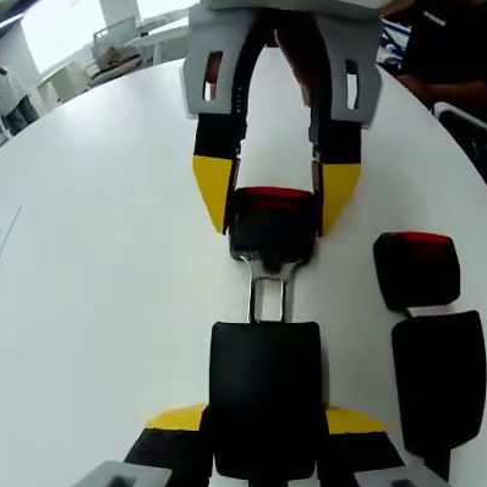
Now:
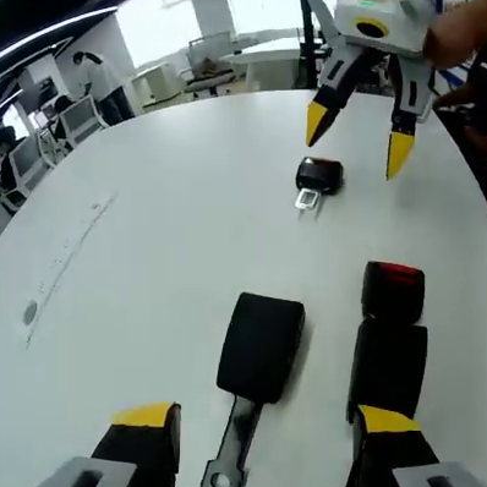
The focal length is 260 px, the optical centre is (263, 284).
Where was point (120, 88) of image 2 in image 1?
[26, 97]
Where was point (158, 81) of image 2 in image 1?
[64, 82]
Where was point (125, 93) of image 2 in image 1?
[31, 102]
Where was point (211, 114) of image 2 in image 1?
[117, 92]
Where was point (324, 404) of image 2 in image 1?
hidden
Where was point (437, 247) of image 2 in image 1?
[435, 200]
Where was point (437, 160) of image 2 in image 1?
[396, 102]
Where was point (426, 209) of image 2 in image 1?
[407, 156]
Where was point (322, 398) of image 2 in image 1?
hidden
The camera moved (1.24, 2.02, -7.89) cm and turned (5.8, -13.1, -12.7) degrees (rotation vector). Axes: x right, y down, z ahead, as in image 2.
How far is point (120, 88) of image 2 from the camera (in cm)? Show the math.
In image 1: (26, 97)
Lens distortion: too large to triangulate
Depth by eye: about 203.0 cm
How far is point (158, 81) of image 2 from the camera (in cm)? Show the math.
In image 1: (64, 82)
Lens distortion: too large to triangulate
Depth by eye: about 253.4 cm
